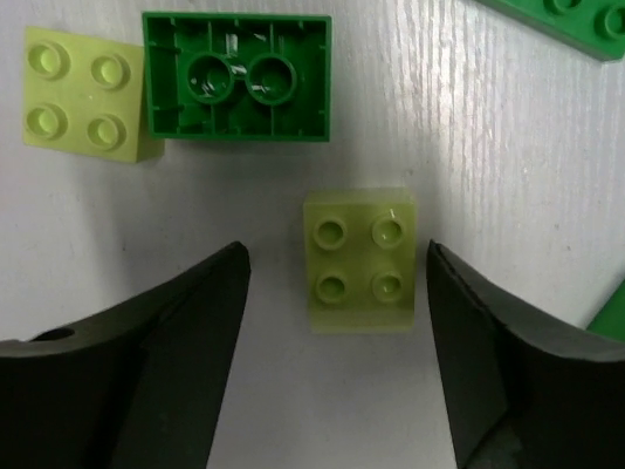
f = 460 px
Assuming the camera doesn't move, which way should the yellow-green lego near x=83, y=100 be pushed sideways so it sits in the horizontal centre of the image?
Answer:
Right.
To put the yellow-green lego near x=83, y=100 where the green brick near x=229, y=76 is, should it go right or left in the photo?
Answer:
Right.
